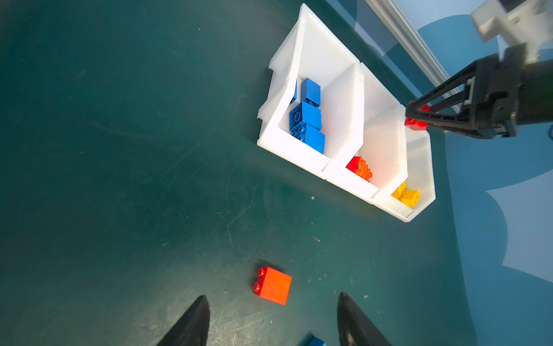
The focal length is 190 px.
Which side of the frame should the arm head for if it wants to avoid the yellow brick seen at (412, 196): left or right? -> left
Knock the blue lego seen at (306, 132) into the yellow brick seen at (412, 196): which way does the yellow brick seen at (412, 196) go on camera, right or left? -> right
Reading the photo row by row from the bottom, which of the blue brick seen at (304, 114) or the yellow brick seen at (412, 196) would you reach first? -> the yellow brick
